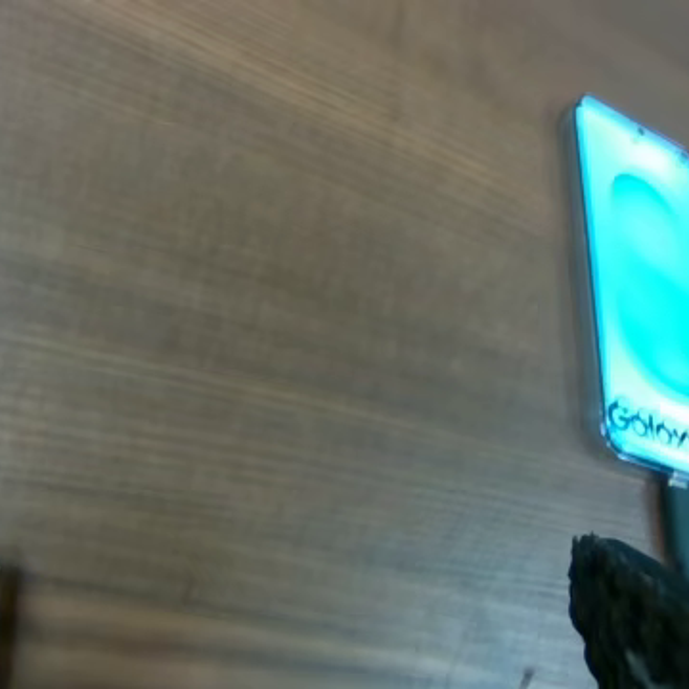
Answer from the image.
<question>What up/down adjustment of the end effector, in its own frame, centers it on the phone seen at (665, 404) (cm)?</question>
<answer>down 3.2 centimeters</answer>
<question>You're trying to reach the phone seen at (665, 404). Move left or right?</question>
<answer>right</answer>
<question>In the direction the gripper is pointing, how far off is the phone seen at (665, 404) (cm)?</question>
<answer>~10.0 centimeters</answer>
